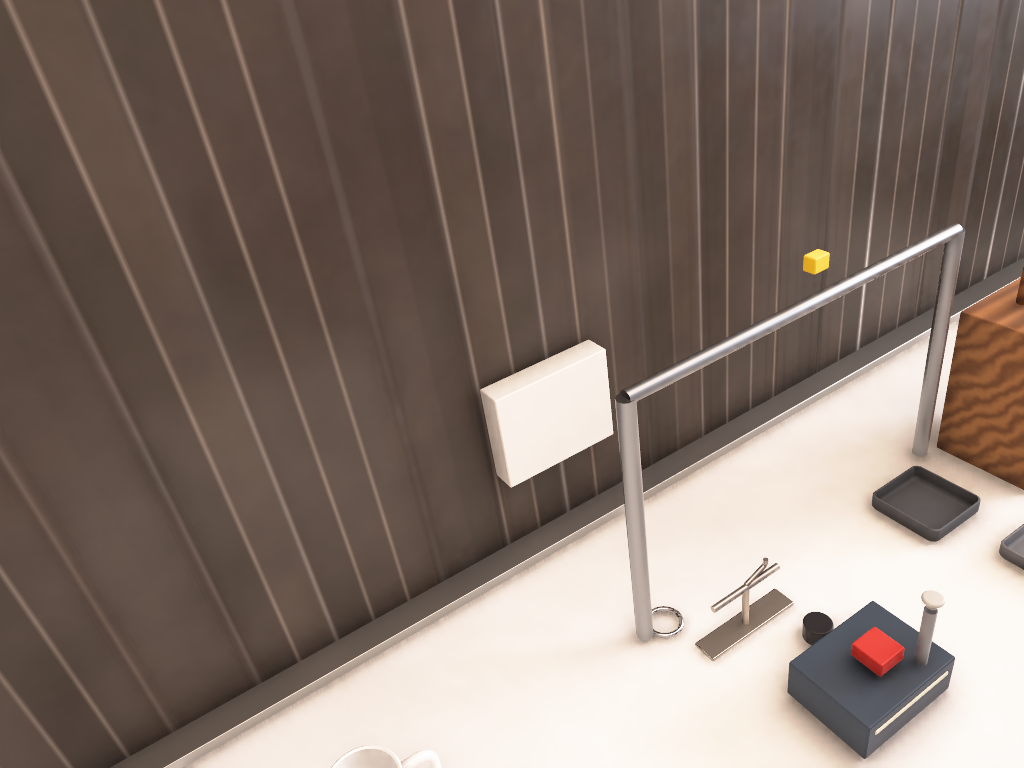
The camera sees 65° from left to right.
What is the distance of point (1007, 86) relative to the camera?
1.27 meters

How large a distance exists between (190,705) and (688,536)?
638 mm

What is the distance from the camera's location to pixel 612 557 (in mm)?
1049

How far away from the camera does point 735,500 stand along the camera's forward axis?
1105 mm

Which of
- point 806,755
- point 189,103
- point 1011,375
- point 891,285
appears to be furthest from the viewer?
point 891,285

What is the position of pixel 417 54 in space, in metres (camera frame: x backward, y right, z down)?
(-0.743, -0.088, -0.306)

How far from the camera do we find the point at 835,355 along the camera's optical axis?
1314 mm

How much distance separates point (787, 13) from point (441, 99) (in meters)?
0.48

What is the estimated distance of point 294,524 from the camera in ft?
2.88

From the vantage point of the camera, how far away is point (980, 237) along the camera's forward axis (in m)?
1.41

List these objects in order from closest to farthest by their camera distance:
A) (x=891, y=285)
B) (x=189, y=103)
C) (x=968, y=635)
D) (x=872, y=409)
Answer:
(x=189, y=103)
(x=968, y=635)
(x=872, y=409)
(x=891, y=285)

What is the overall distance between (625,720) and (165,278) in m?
0.64

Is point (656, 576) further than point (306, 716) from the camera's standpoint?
Yes

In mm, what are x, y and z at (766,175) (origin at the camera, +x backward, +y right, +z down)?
(-1057, 336, -276)

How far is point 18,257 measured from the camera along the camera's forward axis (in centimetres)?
63.6

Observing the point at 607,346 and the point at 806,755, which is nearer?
the point at 806,755

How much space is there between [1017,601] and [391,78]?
87.8 cm

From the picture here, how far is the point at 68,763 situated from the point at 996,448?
3.837 ft

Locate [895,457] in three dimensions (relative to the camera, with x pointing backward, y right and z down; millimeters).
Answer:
(-1131, 542, 104)

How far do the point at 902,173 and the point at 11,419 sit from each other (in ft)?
3.94

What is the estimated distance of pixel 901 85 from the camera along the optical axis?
1.13 m

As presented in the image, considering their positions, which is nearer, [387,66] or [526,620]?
[387,66]

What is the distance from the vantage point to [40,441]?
2.300 ft
